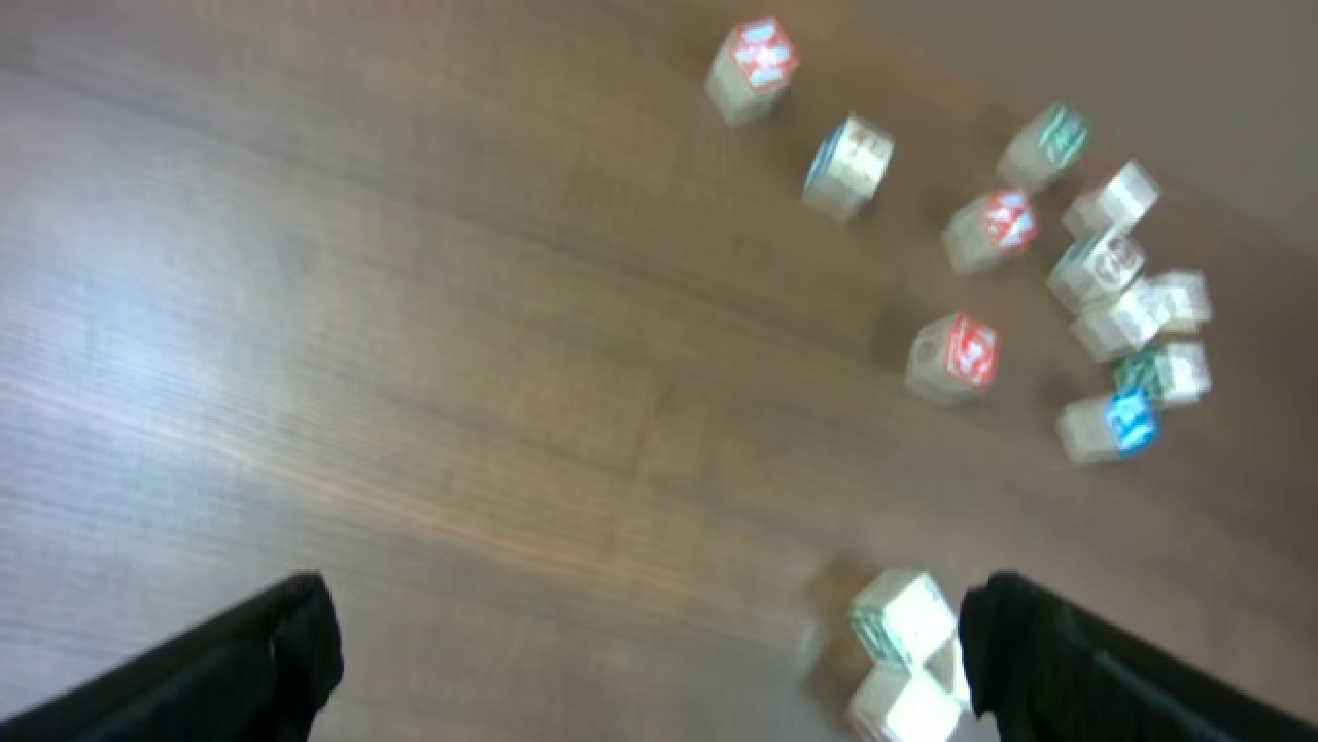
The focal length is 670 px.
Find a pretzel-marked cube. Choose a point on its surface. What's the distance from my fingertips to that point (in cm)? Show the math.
Where the fingertips would meet: pixel (653, 609), depth: about 9.5 cm
Pretzel-marked cube: pixel (756, 62), depth: about 35.6 cm
Forward = object depth - fingertip depth = 35.6 - 9.5 = 26.1 cm
Right of the fingertips: about 5.3 cm
Down from the fingertips: about -20.0 cm
Straight-line distance = sqrt(forward^2 + right^2 + down^2) = sqrt(26.1^2 + 5.3^2 + (-20.0)^2) = 33.3 cm
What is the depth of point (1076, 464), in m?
0.392
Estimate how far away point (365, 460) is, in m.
0.271
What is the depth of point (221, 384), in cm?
26.1
